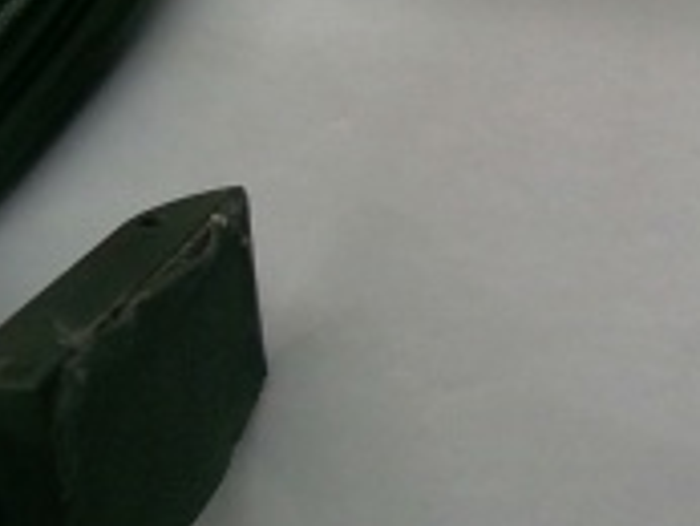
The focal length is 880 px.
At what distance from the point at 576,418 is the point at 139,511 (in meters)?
0.051

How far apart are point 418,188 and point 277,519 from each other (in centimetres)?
4.4

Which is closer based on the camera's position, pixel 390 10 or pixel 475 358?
pixel 475 358

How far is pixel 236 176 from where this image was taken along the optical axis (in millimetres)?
126

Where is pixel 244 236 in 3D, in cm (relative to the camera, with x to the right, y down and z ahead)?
(-1.0, -0.3, 9.2)

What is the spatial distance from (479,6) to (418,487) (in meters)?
0.069

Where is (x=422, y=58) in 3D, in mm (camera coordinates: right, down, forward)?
(11, -30, 126)

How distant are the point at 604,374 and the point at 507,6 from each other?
5.7 centimetres

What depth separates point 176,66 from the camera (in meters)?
0.135

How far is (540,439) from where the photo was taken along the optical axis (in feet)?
0.340

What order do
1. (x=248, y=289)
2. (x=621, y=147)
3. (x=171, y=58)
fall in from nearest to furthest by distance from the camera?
(x=248, y=289) < (x=621, y=147) < (x=171, y=58)

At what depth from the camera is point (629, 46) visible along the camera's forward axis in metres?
0.120

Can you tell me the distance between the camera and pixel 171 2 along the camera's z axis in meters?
0.139

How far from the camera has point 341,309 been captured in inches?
4.53

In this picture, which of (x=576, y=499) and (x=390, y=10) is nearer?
(x=576, y=499)

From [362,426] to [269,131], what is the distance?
44mm

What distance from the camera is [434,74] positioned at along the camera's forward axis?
125mm

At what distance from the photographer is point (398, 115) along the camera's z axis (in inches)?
4.88

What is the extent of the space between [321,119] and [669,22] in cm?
5.2

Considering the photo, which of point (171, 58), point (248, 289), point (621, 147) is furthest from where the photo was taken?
point (171, 58)

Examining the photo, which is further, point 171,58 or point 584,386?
point 171,58

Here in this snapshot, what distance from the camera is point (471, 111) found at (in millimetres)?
122

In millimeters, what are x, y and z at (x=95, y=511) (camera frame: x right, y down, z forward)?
(-17, 17, 69)
